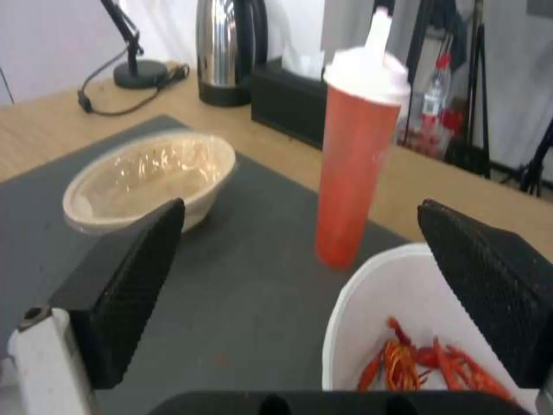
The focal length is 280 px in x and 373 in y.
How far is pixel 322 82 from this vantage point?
0.607 meters

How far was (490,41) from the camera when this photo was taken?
2.109 metres

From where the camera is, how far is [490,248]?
0.084 metres

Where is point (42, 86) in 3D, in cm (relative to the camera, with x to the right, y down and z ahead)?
(-82.8, -31.7, 97.5)

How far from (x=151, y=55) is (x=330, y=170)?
0.996m

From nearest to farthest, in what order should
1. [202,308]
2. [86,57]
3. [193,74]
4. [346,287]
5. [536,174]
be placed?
1. [346,287]
2. [202,308]
3. [193,74]
4. [86,57]
5. [536,174]

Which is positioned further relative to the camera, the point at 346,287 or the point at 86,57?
the point at 86,57

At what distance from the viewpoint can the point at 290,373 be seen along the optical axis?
0.959ft

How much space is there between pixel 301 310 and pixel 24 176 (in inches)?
19.82

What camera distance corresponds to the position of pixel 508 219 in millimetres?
501

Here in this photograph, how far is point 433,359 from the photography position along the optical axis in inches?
11.55

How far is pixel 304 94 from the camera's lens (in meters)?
0.591

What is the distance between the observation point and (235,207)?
0.464 meters

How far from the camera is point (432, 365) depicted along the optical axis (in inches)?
11.56

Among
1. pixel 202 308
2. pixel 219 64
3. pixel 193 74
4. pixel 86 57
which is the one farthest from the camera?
pixel 86 57

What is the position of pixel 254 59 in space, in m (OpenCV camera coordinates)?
(-0.060, -0.280, 0.708)

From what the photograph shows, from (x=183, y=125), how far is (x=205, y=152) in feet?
0.782

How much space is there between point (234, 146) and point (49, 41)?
0.832 meters

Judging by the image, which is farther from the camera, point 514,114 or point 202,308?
point 514,114

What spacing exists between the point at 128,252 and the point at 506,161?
294.4 cm

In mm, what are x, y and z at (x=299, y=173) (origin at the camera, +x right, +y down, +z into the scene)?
(41, -49, 551)

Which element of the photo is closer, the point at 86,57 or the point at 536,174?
the point at 86,57

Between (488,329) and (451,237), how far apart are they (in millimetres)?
25
